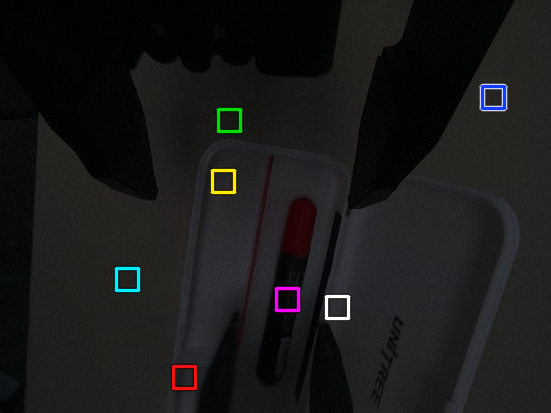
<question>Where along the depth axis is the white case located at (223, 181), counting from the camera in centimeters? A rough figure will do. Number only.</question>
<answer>19</answer>
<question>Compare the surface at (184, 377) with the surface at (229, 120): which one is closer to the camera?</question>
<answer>surface at (229, 120)</answer>
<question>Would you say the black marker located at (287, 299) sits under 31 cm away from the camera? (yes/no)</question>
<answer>yes</answer>
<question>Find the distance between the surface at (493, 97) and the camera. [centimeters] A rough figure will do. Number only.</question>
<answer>22</answer>
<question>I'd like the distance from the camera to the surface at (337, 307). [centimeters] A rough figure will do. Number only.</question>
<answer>22</answer>
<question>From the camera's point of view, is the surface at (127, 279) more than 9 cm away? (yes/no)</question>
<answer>yes</answer>
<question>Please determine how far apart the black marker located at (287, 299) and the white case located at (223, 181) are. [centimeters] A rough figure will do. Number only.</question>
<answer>8</answer>
